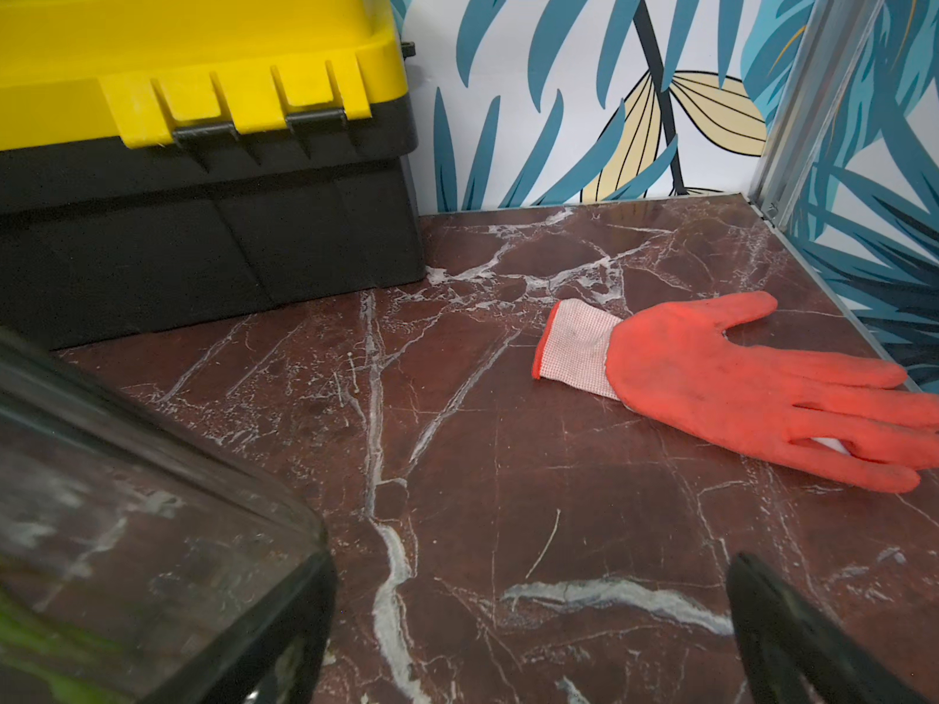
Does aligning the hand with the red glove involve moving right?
Yes.
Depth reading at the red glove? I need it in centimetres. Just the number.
23.1
